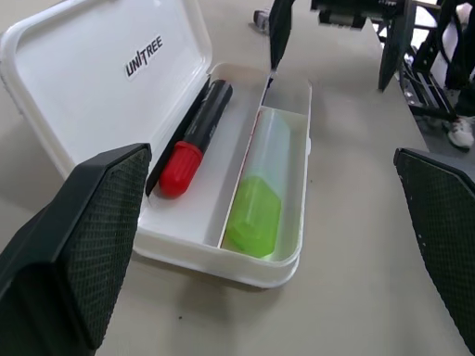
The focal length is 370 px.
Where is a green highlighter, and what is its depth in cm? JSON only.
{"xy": [258, 198], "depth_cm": 18.7}
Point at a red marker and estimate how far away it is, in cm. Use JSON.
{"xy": [192, 144], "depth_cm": 21.8}
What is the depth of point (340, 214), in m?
0.204
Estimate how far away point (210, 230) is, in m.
0.178
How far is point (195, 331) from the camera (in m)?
0.140
